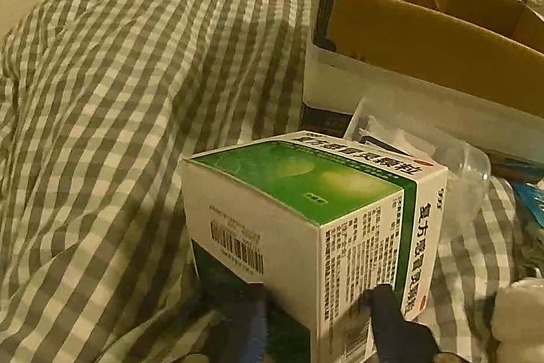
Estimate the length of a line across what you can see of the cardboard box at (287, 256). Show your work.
Physical size ~ 10.8 cm
Endpoints: (189, 234), (427, 288)
Size in the image = sqrt((427 - 189)**2 + (288 - 234)**2) = 244 px
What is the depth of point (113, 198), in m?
0.176
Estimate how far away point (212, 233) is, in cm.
13.9
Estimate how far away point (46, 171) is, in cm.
18.3
